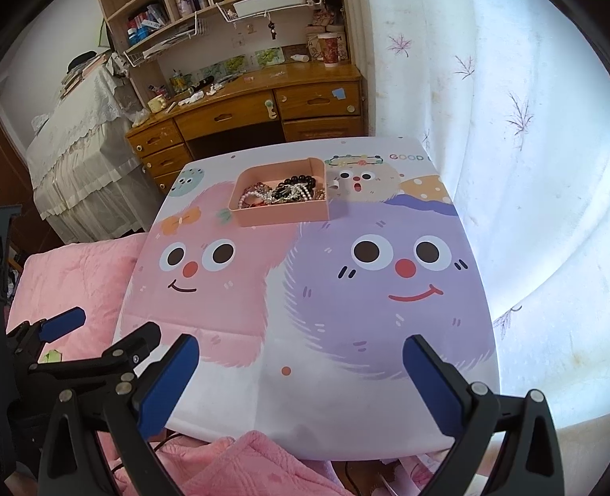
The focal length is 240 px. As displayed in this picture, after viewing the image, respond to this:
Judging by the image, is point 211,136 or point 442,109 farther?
point 211,136

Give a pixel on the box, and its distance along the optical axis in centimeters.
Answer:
(283, 214), 41.5 centimeters

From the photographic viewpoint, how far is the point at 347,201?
44.2cm

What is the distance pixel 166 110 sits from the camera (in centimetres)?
91.5

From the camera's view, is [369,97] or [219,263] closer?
[219,263]

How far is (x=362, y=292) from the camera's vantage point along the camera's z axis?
1.098ft

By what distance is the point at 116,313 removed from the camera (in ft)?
1.816

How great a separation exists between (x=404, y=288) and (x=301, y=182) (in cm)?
29.0

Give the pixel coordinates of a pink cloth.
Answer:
(252, 468)

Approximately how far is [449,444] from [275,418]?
0.235 metres

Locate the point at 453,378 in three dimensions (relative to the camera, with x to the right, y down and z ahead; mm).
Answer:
(56, 47, 68)

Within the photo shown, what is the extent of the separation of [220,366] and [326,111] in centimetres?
96.3

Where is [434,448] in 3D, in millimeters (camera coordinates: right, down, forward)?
(165, 245, 191)

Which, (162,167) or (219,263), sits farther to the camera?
(162,167)

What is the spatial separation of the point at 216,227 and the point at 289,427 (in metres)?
0.376

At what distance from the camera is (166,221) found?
0.505m

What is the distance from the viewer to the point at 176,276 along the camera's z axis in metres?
0.407

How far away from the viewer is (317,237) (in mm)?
404

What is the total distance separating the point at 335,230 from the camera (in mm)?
406
